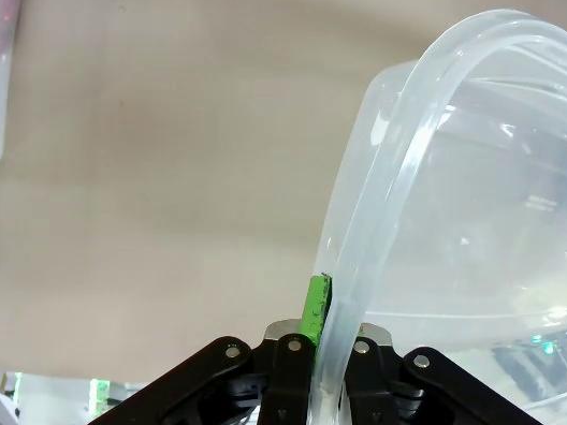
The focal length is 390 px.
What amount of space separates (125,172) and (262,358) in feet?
0.854

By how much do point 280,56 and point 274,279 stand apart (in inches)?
8.88

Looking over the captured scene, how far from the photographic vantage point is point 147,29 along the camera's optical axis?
0.270m

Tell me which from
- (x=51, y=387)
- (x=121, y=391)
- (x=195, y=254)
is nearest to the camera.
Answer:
(x=195, y=254)

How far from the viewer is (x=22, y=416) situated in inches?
17.00

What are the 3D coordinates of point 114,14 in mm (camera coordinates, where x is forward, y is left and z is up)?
(258, 134, 153)

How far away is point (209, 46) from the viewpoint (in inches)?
11.35

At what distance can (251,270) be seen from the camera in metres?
0.396

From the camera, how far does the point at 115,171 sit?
0.316 meters

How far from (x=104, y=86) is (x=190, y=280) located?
0.674 ft

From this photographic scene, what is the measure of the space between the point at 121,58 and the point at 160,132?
0.071 m

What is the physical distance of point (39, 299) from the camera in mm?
353

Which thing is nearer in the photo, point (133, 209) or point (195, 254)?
point (133, 209)

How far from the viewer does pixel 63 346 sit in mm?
387

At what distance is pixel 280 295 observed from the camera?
1.381 ft

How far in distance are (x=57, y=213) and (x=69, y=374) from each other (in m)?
0.227

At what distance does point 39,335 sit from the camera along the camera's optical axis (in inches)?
14.68

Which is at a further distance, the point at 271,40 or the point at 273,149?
the point at 273,149

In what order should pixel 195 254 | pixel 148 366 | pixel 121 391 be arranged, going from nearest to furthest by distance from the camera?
pixel 195 254, pixel 148 366, pixel 121 391

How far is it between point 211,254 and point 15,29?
0.277 m

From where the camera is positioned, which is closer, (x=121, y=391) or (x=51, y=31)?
(x=51, y=31)

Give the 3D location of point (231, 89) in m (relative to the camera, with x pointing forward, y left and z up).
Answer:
(0.308, 0.044, 0.101)

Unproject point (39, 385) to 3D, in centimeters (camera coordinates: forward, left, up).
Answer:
(48.3, 38.6, -27.0)
